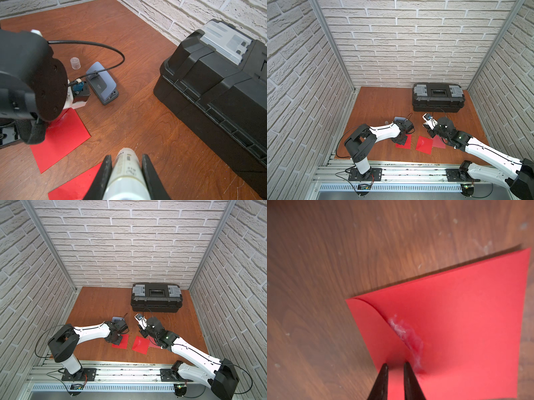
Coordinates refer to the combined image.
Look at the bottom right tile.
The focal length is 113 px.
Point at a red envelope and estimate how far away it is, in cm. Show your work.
Location: (464, 329)
Opposite edges: (370, 355), (521, 323)
Span in the image = sqrt((521 - 370)^2 + (355 - 323)^2) = 154 px
Real span: about 10.7 cm
Depth = focal length * real span / span in the image = 113 * 10.7 / 154 = 7.9 cm
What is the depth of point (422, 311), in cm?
7.5
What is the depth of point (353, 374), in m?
0.108
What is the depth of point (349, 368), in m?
0.106
